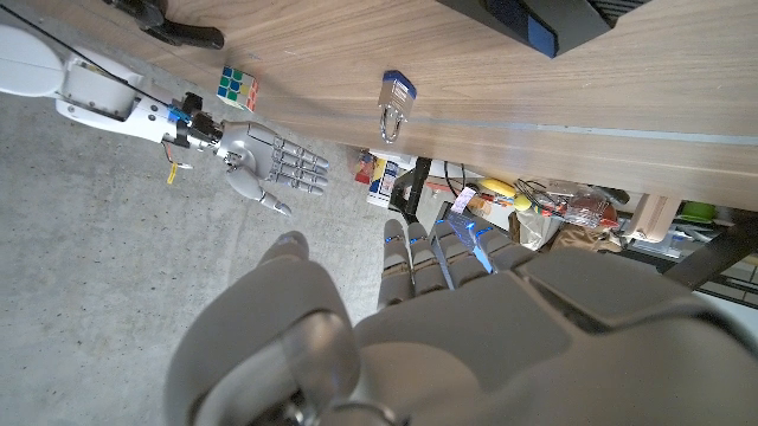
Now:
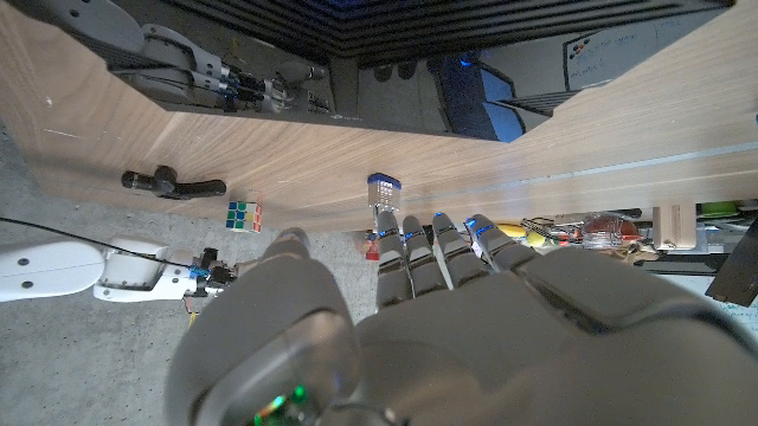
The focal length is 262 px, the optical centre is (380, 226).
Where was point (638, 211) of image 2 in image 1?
[627, 196]
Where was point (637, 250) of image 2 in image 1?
[606, 239]
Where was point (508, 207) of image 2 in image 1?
[509, 156]
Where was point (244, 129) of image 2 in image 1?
out of view
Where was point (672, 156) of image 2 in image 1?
[692, 134]
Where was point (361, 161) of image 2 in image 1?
[383, 47]
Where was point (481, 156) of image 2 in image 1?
[511, 79]
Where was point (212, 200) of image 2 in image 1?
[205, 57]
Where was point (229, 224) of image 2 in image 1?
[221, 91]
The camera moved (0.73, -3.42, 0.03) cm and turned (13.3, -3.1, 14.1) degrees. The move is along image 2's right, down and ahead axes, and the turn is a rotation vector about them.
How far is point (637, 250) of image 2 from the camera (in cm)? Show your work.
In image 1: (606, 239)
Lens distortion: small
Without the rotation = (606, 239) rotated by (-13.3, 3.1, -14.1) degrees = (639, 241)
Shift in y = 241 − 250 = -9 px, too small to triangulate
Depth by eye ≈ 111.9 cm
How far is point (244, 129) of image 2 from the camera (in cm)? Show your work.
In image 1: out of view, so can't triangulate
Depth by eye ≈ 25.7 cm
